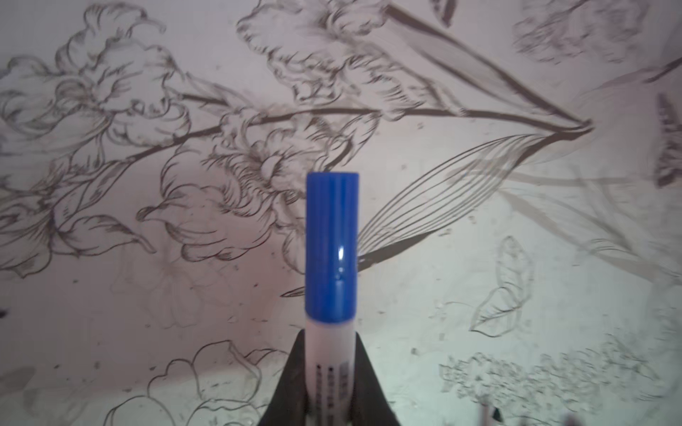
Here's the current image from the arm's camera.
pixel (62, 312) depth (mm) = 108
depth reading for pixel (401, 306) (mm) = 141
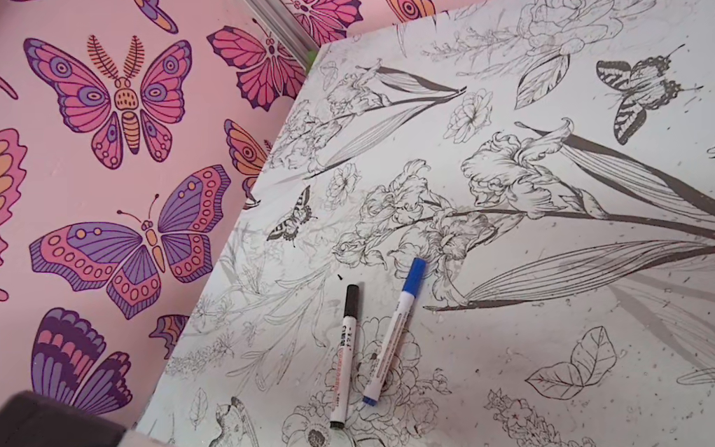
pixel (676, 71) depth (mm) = 396
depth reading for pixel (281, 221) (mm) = 654
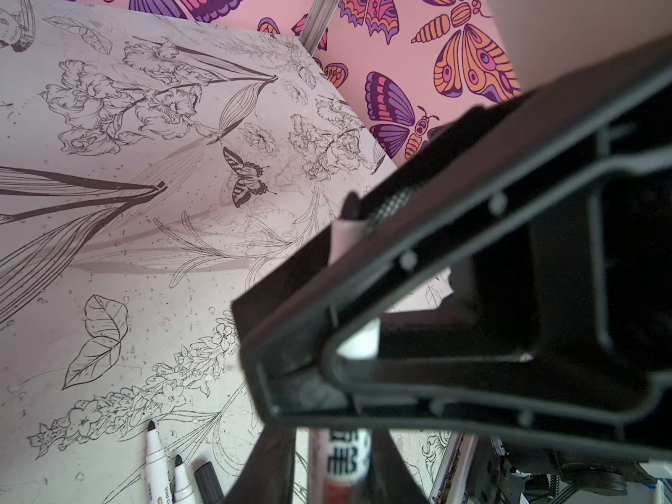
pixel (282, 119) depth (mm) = 475
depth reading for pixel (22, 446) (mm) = 173
